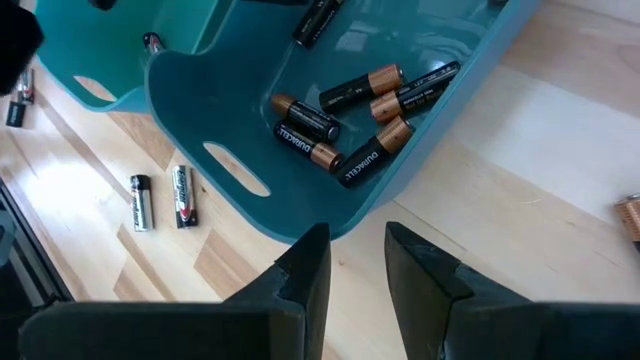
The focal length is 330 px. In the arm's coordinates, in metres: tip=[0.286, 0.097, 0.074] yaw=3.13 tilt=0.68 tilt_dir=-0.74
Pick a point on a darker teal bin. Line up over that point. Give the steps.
Darker teal bin: at (212, 88)
Going straight down, the gripper lands at: (353, 238)
Gap right in the image ≈ -0.108 m
Gap up in the image ≈ 0.082 m
Image right, in the arm's axes = (cos(yaw), sin(yaw)) = (cos(3.13), sin(3.13)) = (-1.000, 0.012)
Image up, in the arm's axes = (-sin(yaw), cos(yaw)) = (-0.012, -1.000)
Move = gap right · image right + gap up · image up = -0.108 · (-1.000, 0.012) + 0.082 · (-0.012, -1.000) = (0.107, -0.083) m
Target = tip + move = (0.286, 0.097) + (0.107, -0.083) = (0.393, 0.014) m
Length of the move = √(0.107² + (-0.083)²) = 0.135 m
Lined up already (within 0.02 m)? 0.135 ≥ 0.02, so no
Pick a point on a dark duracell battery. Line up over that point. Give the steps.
Dark duracell battery: at (418, 94)
Going straight down, the gripper lands at: (353, 238)
Gap right in the image ≈ 0.005 m
Gap up in the image ≈ 0.068 m
Image right, in the arm's axes = (cos(yaw), sin(yaw)) = (cos(3.13), sin(3.13)) = (-1.000, 0.012)
Image up, in the arm's axes = (-sin(yaw), cos(yaw)) = (-0.012, -1.000)
Move = gap right · image right + gap up · image up = 0.005 · (-1.000, 0.012) + 0.068 · (-0.012, -1.000) = (-0.006, -0.068) m
Target = tip + move = (0.286, 0.097) + (-0.006, -0.068) = (0.280, 0.029) m
Length of the move = √((-0.006)² + (-0.068)²) = 0.068 m
Lined up already (within 0.02 m)? 0.068 ≥ 0.02, so no
